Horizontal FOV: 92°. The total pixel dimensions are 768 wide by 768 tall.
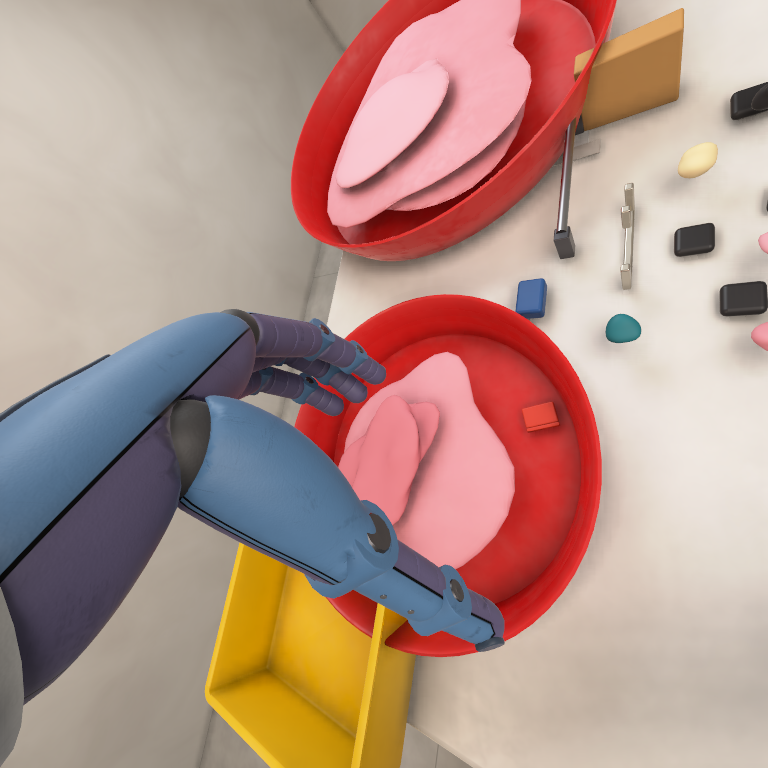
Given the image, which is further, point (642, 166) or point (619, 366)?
point (642, 166)

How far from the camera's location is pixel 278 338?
145 millimetres

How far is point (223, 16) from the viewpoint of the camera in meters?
1.813

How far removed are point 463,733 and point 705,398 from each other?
0.591m

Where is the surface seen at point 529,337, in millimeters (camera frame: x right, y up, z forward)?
(224, 72, 563)

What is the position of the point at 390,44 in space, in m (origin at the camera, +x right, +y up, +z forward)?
(0.018, 0.955, 1.029)

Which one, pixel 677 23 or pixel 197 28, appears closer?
pixel 677 23

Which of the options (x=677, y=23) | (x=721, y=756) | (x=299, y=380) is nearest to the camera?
(x=299, y=380)

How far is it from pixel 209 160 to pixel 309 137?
102.0 cm

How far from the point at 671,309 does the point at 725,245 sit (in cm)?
10.9

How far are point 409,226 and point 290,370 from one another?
4.900ft

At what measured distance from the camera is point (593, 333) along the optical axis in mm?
587

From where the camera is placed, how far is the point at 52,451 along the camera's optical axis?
0.059 m

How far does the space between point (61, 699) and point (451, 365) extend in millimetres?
1942

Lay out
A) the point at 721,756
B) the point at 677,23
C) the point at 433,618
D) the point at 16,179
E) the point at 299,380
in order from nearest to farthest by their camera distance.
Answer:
the point at 433,618, the point at 299,380, the point at 721,756, the point at 677,23, the point at 16,179

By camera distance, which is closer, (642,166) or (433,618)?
(433,618)

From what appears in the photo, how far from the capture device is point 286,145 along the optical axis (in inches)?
84.14

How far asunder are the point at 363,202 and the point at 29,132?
132.5 cm

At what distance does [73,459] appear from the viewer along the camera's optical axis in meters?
0.059

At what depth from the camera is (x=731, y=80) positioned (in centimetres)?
57.0

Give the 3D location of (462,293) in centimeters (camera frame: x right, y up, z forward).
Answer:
(16.1, 18.5, 74.9)

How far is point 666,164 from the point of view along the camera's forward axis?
0.591m

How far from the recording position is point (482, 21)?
801 mm
